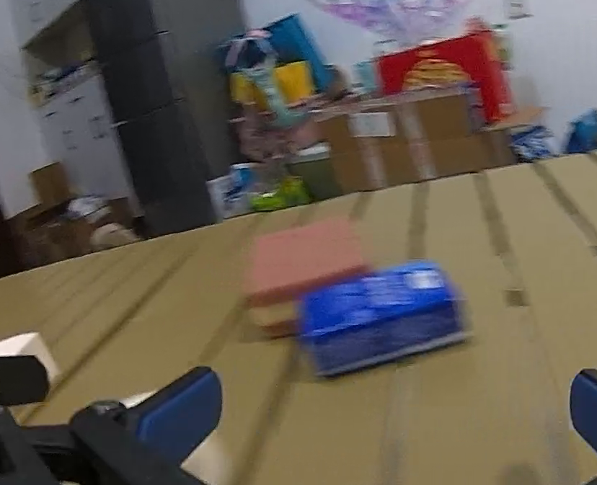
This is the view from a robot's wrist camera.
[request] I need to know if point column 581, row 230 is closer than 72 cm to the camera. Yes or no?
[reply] Yes
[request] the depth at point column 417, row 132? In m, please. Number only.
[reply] 1.480
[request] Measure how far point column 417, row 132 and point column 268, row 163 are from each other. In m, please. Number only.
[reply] 0.844
